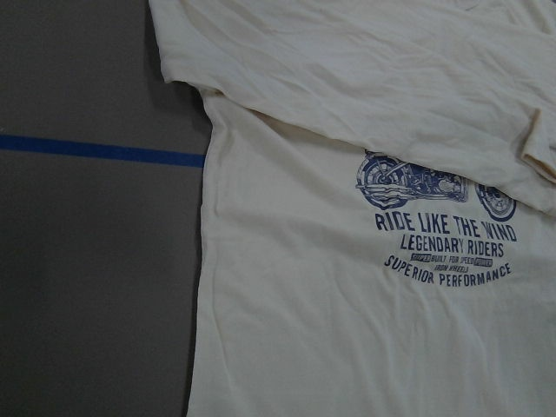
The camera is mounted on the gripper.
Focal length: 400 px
1. Relative to the camera, is the spot at (229, 230) nearer than the spot at (467, 283)? Reply YES or NO.
YES.
2. At what distance from the camera does the spot at (46, 117) appear? Use a full sentence.
Measured from the camera, the spot at (46, 117) is 269 mm away.
3. How far away from the viewer does the spot at (24, 142) sit? Use a full sentence.
The picture puts the spot at (24, 142) at a depth of 262 mm.
4. Say which is more distant from the camera: the spot at (413, 97) or the spot at (99, 264). Use a full sentence.
Of the pair the spot at (413, 97) and the spot at (99, 264), the one farther out is the spot at (413, 97).
5. How much distance separates the camera from the spot at (49, 321)? Use a full sentence.
In camera coordinates, the spot at (49, 321) has a depth of 247 mm.
